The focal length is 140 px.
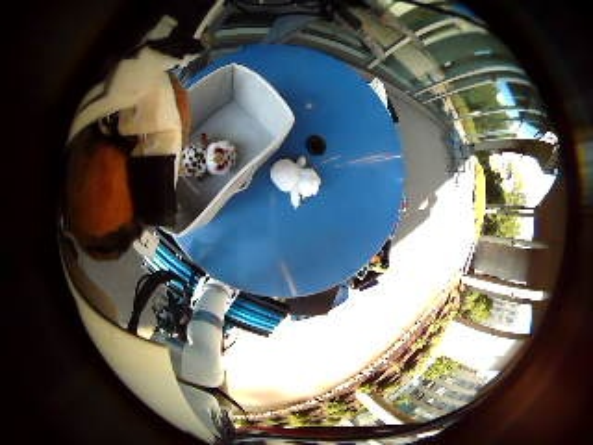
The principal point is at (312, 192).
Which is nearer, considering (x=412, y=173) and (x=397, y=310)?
(x=412, y=173)

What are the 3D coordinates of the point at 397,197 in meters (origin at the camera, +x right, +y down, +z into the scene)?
(0.439, -0.038, 0.630)

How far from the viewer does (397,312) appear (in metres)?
2.284

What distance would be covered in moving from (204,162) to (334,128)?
43.5 centimetres

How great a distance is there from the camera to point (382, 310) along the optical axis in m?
2.005

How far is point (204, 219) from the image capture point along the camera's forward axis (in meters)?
0.255

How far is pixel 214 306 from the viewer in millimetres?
294

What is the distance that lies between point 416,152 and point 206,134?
2858mm

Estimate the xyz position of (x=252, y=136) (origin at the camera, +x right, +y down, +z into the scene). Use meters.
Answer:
(-0.168, -0.201, 0.365)

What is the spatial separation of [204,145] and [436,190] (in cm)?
383.1

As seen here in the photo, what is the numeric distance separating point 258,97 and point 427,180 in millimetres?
3123

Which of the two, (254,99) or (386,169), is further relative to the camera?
(386,169)

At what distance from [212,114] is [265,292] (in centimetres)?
58.4

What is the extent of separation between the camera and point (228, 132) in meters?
0.339

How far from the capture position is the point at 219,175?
1.085 feet

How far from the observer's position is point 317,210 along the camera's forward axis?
1.526ft

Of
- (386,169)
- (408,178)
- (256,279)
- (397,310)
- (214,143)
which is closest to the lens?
(214,143)

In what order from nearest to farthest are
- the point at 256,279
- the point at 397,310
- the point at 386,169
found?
the point at 256,279
the point at 386,169
the point at 397,310

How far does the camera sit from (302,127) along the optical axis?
1.402ft

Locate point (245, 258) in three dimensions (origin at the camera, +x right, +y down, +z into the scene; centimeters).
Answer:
(-19.5, 16.2, 38.3)

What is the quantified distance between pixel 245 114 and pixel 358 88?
52.6 centimetres

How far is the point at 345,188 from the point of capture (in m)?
0.504

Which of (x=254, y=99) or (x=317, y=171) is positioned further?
(x=317, y=171)
